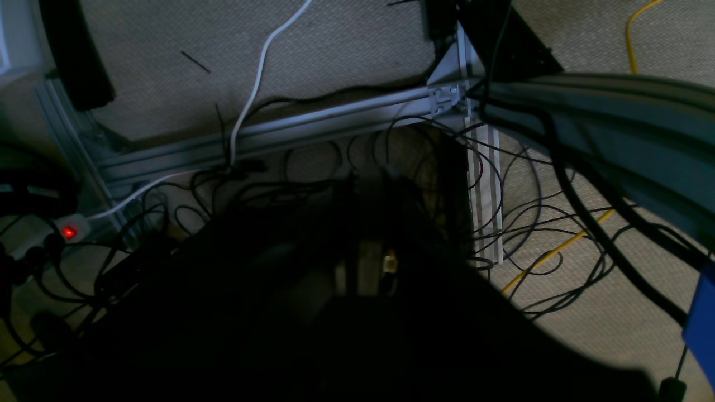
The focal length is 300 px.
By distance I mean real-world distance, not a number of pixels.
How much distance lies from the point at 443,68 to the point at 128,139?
68.4 cm

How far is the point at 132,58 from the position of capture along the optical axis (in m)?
0.596

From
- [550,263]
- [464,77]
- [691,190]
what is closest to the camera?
[691,190]

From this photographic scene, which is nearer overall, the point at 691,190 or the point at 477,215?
the point at 691,190

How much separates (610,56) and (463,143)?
340 millimetres

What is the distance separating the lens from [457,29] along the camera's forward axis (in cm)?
48.3

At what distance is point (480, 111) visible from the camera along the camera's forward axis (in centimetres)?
34.8

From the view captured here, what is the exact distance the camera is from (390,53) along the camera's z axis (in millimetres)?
557

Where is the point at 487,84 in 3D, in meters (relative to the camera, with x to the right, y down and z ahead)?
(0.139, -0.135, 0.340)

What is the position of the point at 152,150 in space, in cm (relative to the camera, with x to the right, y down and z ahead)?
(-43.5, -11.1, 62.3)

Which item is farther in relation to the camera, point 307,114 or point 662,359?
point 662,359

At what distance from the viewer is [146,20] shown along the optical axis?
0.567 meters

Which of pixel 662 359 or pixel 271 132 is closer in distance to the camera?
pixel 271 132

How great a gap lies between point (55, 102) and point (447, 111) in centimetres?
75.8

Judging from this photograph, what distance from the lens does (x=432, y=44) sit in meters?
0.548

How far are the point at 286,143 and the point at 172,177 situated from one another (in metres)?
0.316

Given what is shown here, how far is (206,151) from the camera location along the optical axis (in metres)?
0.615

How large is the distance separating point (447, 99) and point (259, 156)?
0.407m

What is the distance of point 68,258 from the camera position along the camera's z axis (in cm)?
60.1

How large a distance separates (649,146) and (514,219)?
21.26 inches

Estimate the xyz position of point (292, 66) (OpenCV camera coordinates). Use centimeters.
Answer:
(-13.6, -26.3, 58.0)

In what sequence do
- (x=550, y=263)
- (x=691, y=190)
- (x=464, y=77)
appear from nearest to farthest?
(x=691, y=190) < (x=464, y=77) < (x=550, y=263)

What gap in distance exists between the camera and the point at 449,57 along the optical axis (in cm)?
51.4
